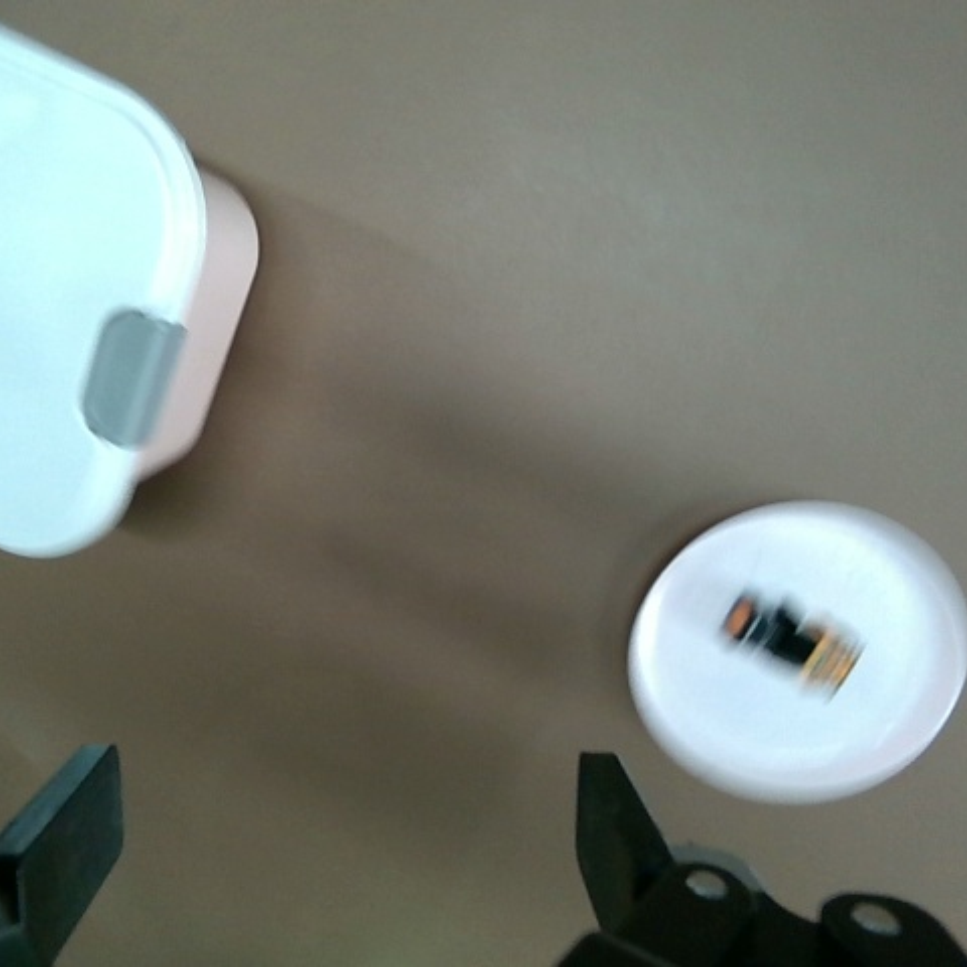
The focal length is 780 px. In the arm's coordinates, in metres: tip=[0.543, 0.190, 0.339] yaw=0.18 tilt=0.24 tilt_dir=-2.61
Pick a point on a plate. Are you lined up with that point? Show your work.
Plate: pixel (732, 710)
Going straight down, the gripper lands at: (510, 474)
Gap right in the picture ≈ 0.145 m
Gap up in the picture ≈ -0.149 m
Picture right, in the arm's axes = (cos(yaw), sin(yaw)) = (cos(0.18), sin(0.18)) = (0.984, 0.179)
Picture up, in the arm's axes = (-sin(yaw), cos(yaw)) = (-0.179, 0.984)
Move = gap right × picture right + gap up × picture up = 0.145 × (0.984, 0.179) + (-0.149) × (-0.179, 0.984) = (0.169, -0.121) m
New position = tip + move = (0.543, 0.190) + (0.169, -0.121) = (0.712, 0.069) m
Distance to move = √(0.169² + (-0.121)²) = 0.208 m
Lined up (within 0.02 m)? 0.208 ≥ 0.02, so no
